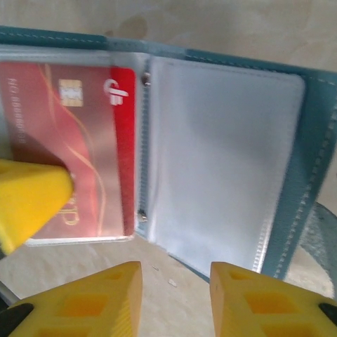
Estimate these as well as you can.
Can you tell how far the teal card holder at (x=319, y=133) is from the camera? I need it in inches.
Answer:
3.1 inches
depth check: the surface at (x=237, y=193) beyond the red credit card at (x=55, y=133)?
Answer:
No
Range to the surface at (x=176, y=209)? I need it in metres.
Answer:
0.124 metres
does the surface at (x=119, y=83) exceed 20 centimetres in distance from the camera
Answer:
No
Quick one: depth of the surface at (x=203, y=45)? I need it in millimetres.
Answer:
156 millimetres
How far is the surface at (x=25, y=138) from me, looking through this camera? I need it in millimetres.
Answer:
121 millimetres
